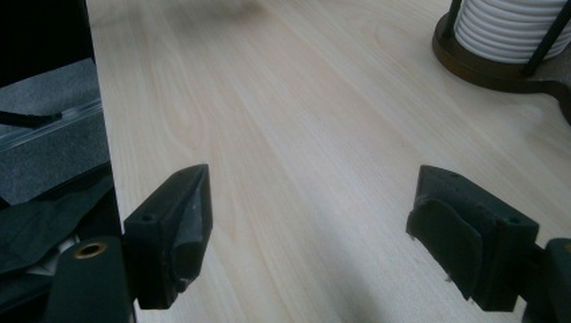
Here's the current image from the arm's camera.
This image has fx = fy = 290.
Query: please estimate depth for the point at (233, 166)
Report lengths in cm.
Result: 20.2 cm from the camera.
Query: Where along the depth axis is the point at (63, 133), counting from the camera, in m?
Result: Roughly 1.127 m from the viewpoint.
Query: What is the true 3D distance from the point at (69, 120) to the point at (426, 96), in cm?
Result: I get 136.9 cm.
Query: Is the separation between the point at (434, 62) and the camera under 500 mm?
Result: Yes
